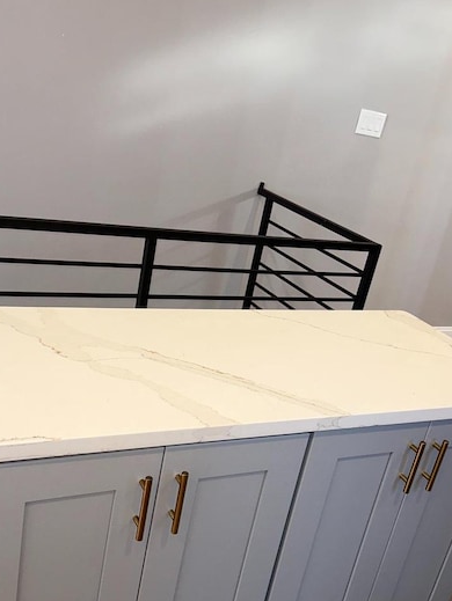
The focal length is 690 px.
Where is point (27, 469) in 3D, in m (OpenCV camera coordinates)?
(-0.32, 0.27, 1.08)

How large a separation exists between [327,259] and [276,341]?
2.31 meters

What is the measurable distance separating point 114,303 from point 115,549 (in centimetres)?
222

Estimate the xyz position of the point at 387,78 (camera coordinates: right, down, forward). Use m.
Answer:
(0.84, -1.14, 3.73)

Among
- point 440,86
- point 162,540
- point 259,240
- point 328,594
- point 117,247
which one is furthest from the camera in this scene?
point 440,86

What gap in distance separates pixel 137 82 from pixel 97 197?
1.68 feet

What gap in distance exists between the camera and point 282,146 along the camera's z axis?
140 inches

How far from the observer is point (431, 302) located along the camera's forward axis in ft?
14.9

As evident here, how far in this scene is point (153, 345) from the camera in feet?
4.99

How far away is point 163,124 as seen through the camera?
3192mm

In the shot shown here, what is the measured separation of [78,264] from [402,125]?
85.7 inches

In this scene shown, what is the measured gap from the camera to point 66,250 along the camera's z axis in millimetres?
3118

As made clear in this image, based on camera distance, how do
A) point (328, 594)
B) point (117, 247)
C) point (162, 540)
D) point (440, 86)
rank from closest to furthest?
point (162, 540) < point (328, 594) < point (117, 247) < point (440, 86)

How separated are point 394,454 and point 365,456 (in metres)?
0.08

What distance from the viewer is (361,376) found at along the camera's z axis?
61.7 inches

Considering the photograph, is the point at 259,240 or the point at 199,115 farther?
the point at 199,115

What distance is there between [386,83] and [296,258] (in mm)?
1008

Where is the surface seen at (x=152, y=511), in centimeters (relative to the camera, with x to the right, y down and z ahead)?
(-14, 39, 124)

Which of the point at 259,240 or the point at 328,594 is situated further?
the point at 259,240

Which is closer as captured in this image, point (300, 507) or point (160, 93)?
point (300, 507)

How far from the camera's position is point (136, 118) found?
3.12 metres

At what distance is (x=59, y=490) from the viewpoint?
1.12m

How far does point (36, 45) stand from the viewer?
2.83 metres
